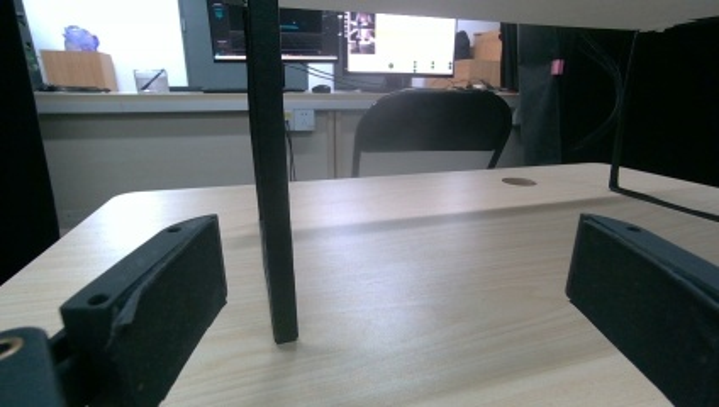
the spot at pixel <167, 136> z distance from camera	1.38 metres
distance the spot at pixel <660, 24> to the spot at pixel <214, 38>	1.67 metres
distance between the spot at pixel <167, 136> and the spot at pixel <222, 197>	1.09 metres
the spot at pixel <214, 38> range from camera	1.63 metres
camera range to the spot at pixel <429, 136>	1.00 metres
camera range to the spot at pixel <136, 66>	3.79 metres
